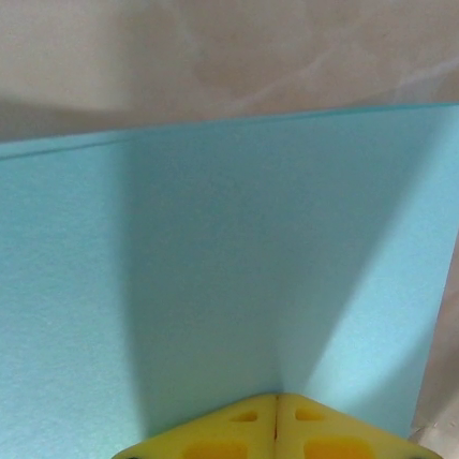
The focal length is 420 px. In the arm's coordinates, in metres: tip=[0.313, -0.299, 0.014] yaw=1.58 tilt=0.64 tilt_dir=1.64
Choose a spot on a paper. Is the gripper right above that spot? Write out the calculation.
Paper: pixel (136, 281)
Spot straight below the gripper: (275, 415)
Offset right in the picture: about -0.027 m
Offset up in the picture: about 0.041 m
Picture right, in the arm's axes = (cos(yaw), sin(yaw)) = (cos(1.58), sin(1.58)) = (-0.009, 1.000)
Picture up, in the arm's axes = (-sin(yaw), cos(yaw)) = (-1.000, -0.009)
Move = offset right * picture right + offset up * picture up = -0.027 * (-0.009, 1.000) + 0.041 * (-1.000, -0.009) = (-0.041, -0.027) m
Target = tip + move = (0.313, -0.299) + (-0.041, -0.027) = (0.272, -0.326) m
Distance to move = sqrt((-0.041)^2 + (-0.027)^2) = 0.049 m
Lined up (within 0.02 m)? 0.049 >= 0.02, so no
